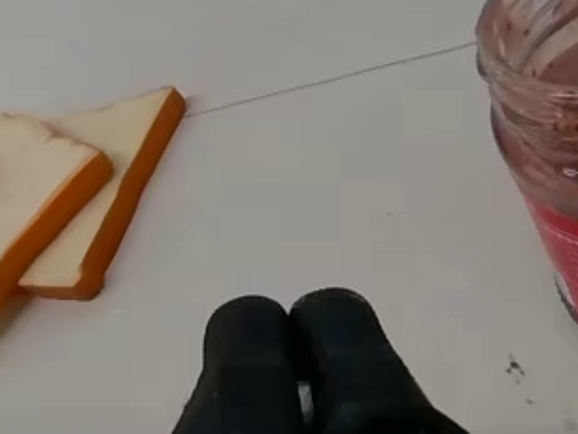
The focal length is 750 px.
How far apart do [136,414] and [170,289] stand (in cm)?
5.0

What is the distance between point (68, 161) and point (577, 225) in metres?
0.225

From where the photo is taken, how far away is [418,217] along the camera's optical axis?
0.752 feet

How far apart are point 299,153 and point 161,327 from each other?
0.081m

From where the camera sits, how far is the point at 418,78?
27.2 centimetres

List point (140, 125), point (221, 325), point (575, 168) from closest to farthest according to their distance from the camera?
point (221, 325), point (575, 168), point (140, 125)

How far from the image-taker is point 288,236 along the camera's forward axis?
0.829 ft

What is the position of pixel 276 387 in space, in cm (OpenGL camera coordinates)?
(-0.1, -1.7, -7.5)

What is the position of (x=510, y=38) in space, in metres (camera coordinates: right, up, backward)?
(0.040, 0.032, -0.141)

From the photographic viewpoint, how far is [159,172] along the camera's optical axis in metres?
0.320

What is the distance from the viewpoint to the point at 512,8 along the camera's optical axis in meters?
0.143

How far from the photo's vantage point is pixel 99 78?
414 millimetres

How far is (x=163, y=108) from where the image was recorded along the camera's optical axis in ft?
1.083

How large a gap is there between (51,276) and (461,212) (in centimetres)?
16.1

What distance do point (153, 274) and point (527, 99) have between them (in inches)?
6.94

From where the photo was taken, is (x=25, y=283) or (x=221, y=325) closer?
(x=221, y=325)

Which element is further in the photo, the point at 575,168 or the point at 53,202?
the point at 53,202

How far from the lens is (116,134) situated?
1.091ft

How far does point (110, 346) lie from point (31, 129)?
0.453ft

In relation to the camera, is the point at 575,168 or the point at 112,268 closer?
the point at 575,168

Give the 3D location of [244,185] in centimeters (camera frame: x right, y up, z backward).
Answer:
(-1.7, 1.2, -28.4)

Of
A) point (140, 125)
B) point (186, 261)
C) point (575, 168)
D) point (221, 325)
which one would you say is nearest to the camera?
point (221, 325)

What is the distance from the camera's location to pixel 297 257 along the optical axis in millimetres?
243
